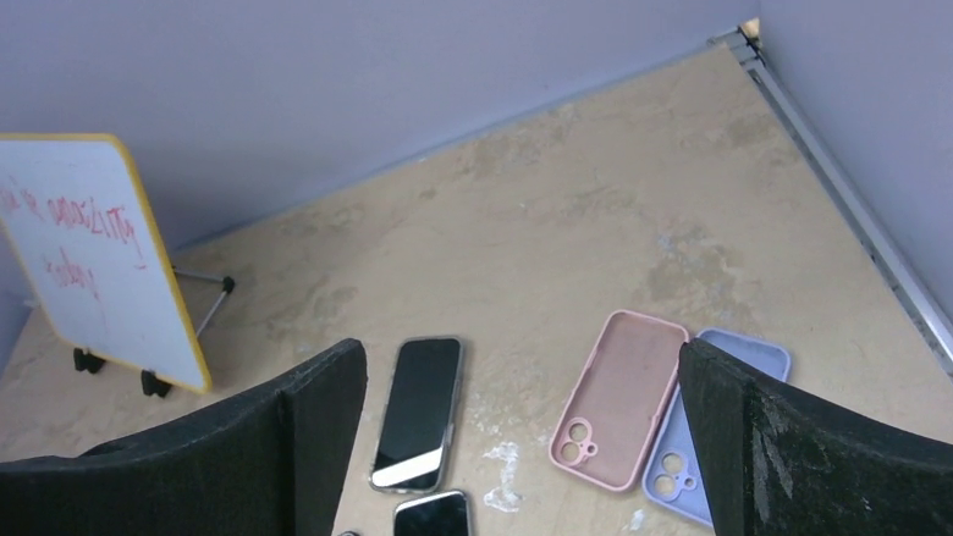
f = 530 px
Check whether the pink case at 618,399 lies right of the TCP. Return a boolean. true
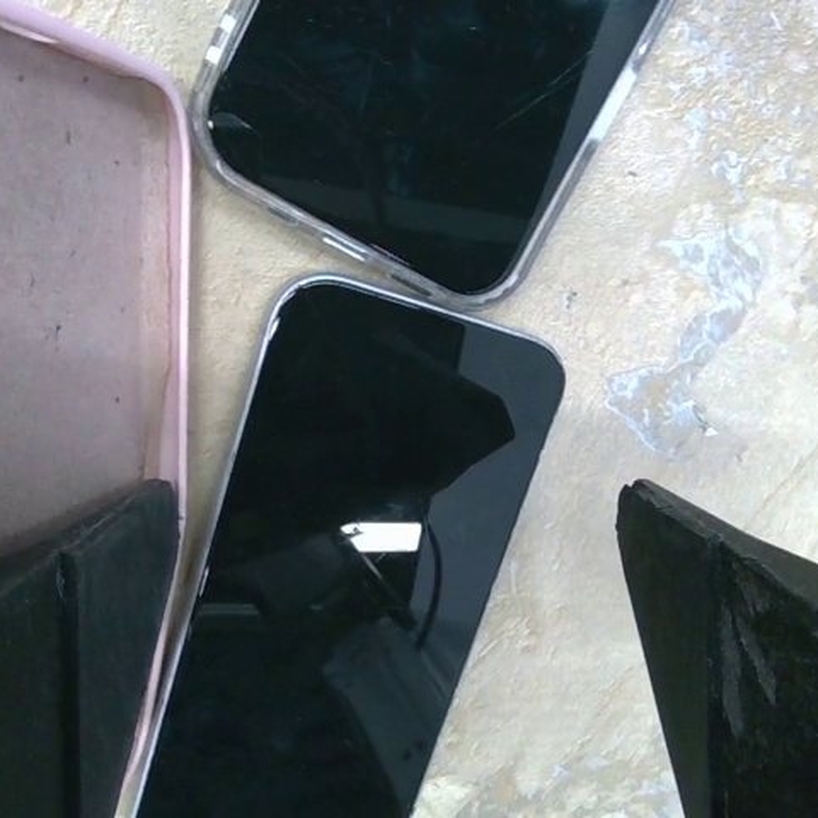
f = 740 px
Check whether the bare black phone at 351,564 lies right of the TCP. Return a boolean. false
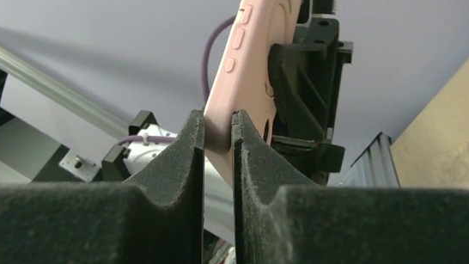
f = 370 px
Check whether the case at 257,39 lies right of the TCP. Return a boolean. true
